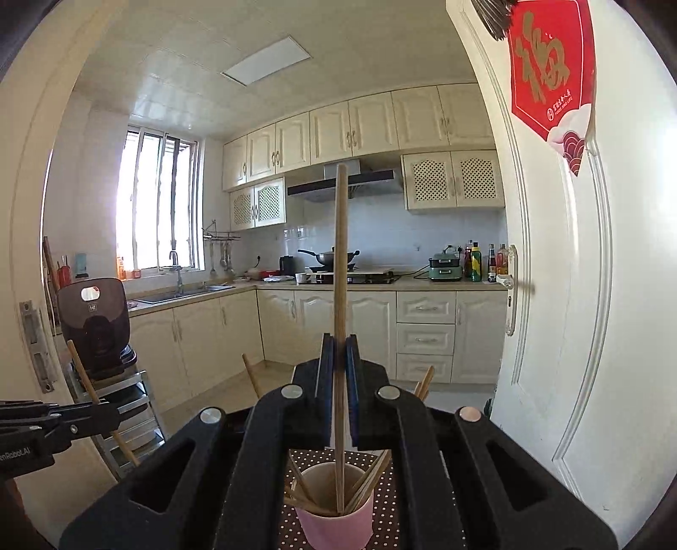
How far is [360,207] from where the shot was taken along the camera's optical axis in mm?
2270

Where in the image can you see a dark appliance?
(95, 322)

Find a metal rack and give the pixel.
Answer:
(134, 431)

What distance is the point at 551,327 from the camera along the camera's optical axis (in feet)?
1.25

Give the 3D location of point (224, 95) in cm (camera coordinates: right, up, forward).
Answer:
(-89.4, 143.7, 156.5)

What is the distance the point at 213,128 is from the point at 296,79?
42.67 inches

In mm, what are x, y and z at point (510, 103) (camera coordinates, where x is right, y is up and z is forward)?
(427, 429, 429)

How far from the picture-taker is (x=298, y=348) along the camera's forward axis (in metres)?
2.08

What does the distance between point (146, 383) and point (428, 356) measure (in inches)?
64.14

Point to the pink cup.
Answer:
(334,512)

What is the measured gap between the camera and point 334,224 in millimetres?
2388

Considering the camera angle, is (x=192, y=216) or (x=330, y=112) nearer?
(x=330, y=112)

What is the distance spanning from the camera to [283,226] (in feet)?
8.60

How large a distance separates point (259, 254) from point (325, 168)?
125.5 centimetres

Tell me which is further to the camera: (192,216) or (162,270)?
(192,216)

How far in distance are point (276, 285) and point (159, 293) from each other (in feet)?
3.40

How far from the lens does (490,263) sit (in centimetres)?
156.0

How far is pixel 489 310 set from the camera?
4.761ft

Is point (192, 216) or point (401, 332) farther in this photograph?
point (192, 216)

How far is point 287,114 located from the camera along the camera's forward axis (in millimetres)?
2046
